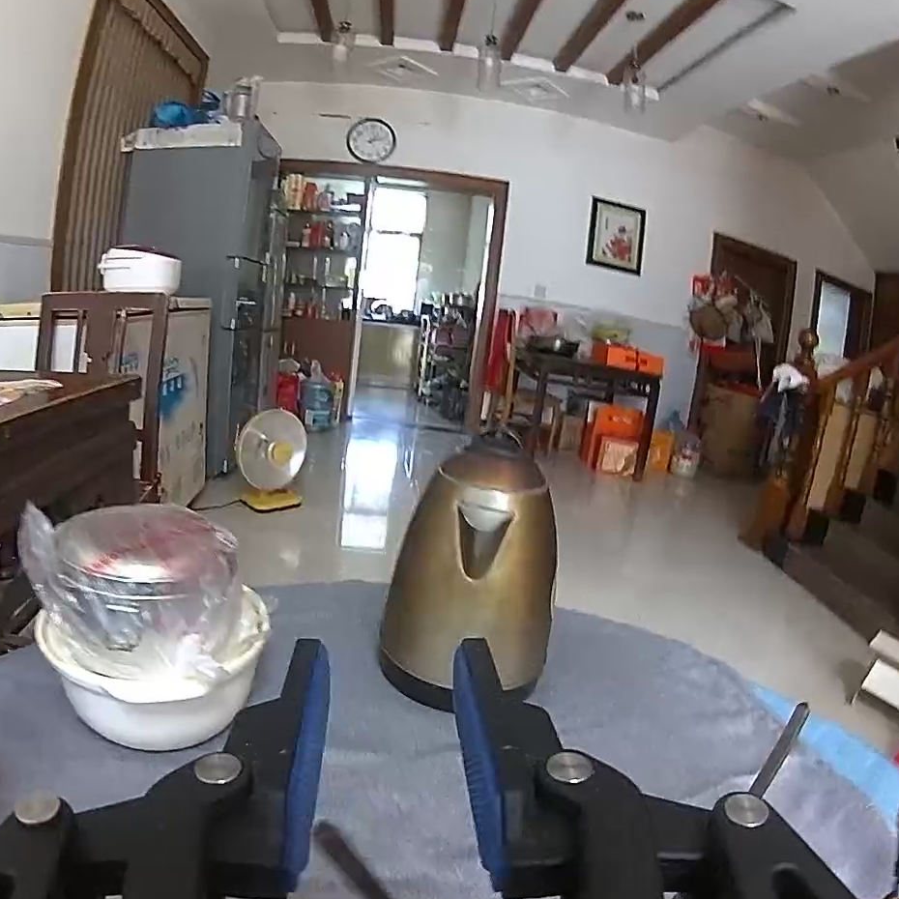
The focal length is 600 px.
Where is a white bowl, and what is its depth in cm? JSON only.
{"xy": [126, 270], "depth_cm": 195.3}
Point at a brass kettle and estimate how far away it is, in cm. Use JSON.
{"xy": [475, 566], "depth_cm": 45.9}
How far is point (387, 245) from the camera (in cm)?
442.5
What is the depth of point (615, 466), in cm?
394.1
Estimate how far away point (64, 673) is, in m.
0.353
